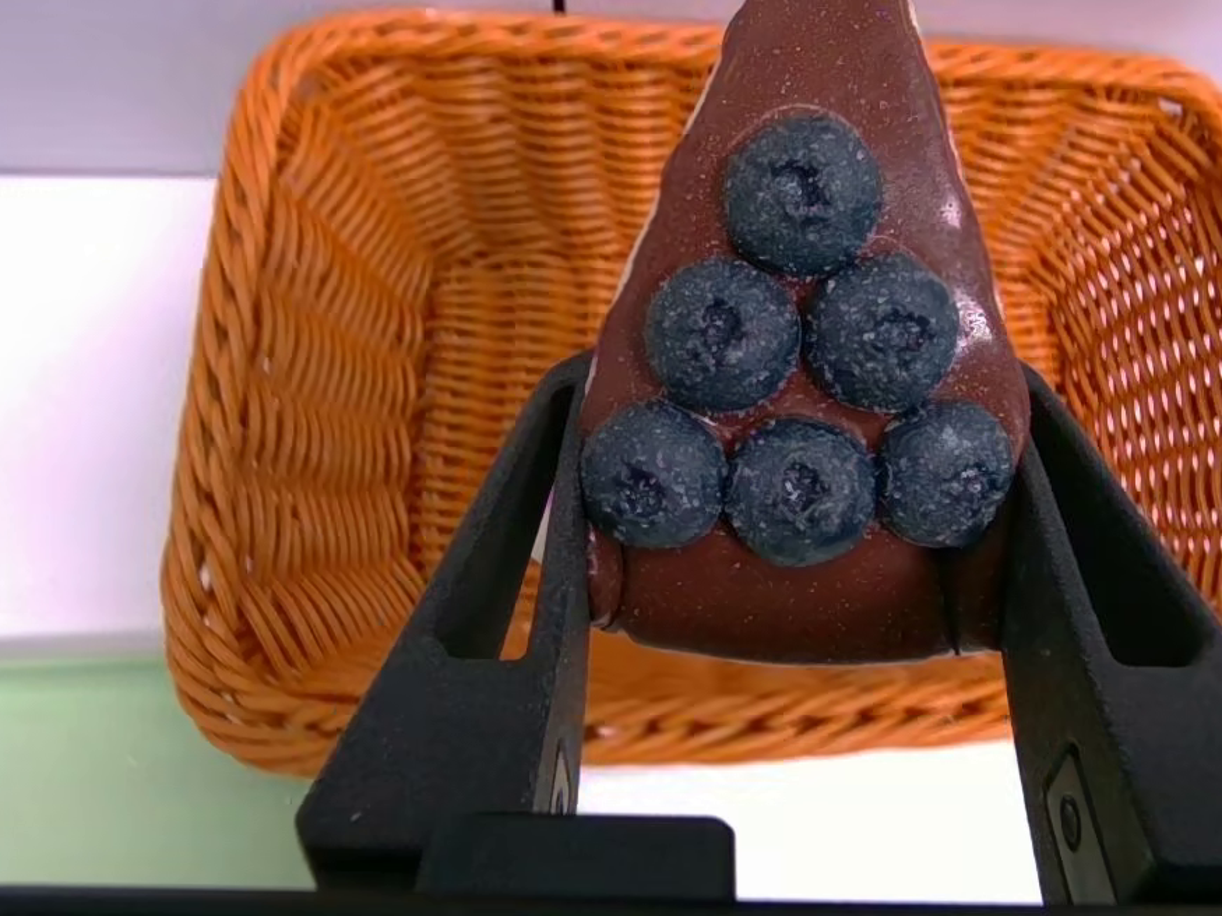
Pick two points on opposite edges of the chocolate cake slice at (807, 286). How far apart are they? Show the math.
Actual size ≈ 3.7 cm
Edge pixels: (622, 286), (992, 286)
Size in pixels = 992 − 622 = 370 px
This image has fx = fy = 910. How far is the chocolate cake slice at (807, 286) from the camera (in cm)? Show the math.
Depth = focal length × actual size / size in pixels = 910 × 3.7 / 370 = 9.1 cm
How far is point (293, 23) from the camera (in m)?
0.254
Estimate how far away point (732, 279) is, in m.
0.085
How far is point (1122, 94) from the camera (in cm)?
27.8
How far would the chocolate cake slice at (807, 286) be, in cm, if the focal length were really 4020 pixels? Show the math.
Depth = focal length × actual size / size in pixels = 4020 × 3.7 / 370 = 40.2 cm
